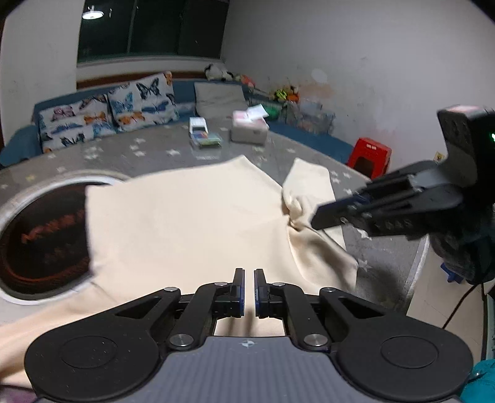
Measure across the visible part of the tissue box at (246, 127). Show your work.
Real size: about 8.4 cm
Edges: (232, 125), (267, 131)
Size in the image = sqrt((267 - 232)^2 + (131 - 125)^2) = 36 px
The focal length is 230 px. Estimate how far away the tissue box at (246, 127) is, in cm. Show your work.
Distance = focal length * real size / size in the image = 230 * 8.4 / 36 = 53.7 cm
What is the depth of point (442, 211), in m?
0.113
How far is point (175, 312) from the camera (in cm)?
8.6
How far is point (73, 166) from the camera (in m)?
0.350
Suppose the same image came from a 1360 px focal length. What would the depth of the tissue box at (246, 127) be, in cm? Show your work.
Distance = focal length * real size / size in the image = 1360 * 8.4 / 36 = 317.3 cm
